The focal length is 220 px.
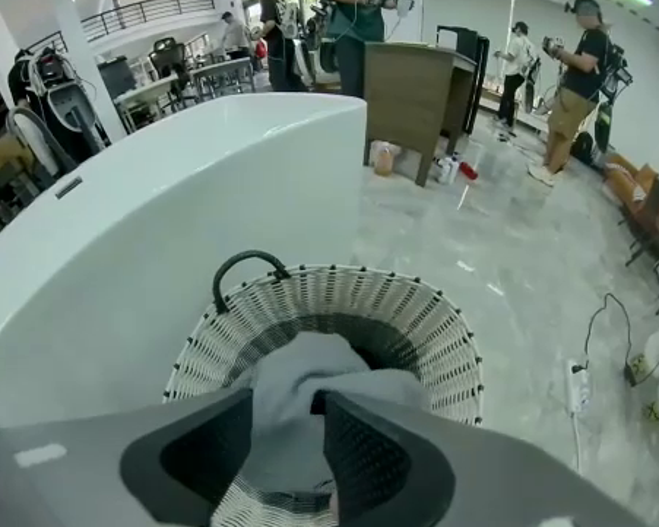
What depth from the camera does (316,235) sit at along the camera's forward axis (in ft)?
1.847

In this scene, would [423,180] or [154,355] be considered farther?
[423,180]

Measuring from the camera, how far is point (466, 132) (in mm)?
2221

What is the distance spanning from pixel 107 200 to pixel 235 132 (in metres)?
0.551

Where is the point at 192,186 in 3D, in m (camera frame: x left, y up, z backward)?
(0.175, 0.106, -0.247)

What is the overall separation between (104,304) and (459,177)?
74.70 inches

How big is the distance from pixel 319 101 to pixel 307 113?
5.0cm

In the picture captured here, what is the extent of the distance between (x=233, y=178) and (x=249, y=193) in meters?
0.041

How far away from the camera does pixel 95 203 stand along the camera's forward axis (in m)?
0.499

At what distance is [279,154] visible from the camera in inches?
13.62

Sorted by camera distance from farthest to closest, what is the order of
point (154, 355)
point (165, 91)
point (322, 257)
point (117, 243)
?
point (165, 91) > point (322, 257) > point (154, 355) > point (117, 243)

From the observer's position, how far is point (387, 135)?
1.212 meters

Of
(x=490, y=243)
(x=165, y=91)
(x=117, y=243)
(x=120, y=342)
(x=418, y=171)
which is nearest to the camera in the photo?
(x=117, y=243)

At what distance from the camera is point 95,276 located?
0.578 feet

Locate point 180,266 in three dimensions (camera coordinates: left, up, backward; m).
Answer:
(0.219, -0.001, -0.280)

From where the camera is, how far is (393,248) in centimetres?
98.1

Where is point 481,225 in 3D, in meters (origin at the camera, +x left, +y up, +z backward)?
(-0.848, 0.218, -1.143)

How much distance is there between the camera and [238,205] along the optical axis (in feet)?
1.068

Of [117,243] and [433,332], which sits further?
[433,332]

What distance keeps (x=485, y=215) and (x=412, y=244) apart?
621mm

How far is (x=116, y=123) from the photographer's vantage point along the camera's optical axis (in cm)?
152.1

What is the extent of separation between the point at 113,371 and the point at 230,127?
0.918 metres
